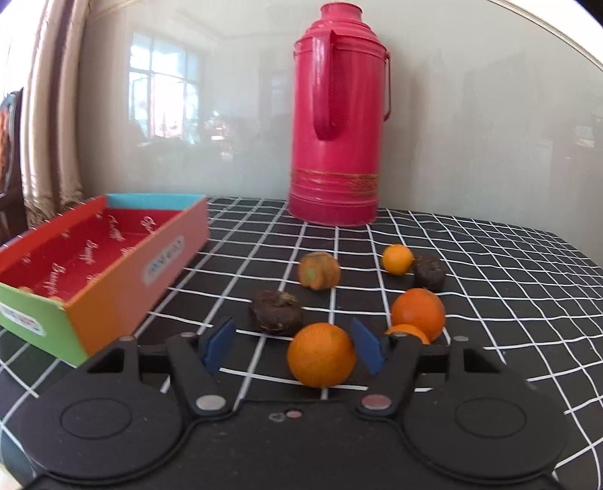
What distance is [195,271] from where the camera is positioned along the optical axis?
10.54 inches

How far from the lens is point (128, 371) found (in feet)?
0.210

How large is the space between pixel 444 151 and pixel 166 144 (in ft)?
1.896

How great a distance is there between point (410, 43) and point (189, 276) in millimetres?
548

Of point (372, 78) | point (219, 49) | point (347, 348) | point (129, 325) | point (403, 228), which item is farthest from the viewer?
point (219, 49)

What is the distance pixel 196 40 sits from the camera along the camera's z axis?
0.432m

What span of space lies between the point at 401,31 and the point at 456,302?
49.8 centimetres

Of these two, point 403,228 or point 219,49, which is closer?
point 403,228

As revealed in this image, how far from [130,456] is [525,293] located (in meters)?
0.356

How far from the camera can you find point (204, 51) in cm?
44.3

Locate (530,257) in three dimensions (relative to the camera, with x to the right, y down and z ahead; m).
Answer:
(0.373, 0.002, 0.326)

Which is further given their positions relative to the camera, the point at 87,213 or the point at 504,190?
the point at 504,190

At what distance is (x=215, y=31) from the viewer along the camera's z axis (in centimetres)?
42.1

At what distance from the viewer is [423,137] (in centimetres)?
45.8

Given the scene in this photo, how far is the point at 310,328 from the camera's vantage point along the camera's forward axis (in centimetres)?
15.1

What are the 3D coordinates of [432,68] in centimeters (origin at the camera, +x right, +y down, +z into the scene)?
(26.5, -35.9, 39.7)

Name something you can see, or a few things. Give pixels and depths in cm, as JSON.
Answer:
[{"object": "orange", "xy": [321, 354], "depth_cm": 13.8}, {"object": "greenish-orange fruit", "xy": [319, 270], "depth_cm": 23.6}, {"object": "tall red thermos", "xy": [339, 117], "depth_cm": 33.5}, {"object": "red-lined cardboard tray", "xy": [124, 279], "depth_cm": 16.5}]

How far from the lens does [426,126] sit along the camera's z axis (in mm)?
449
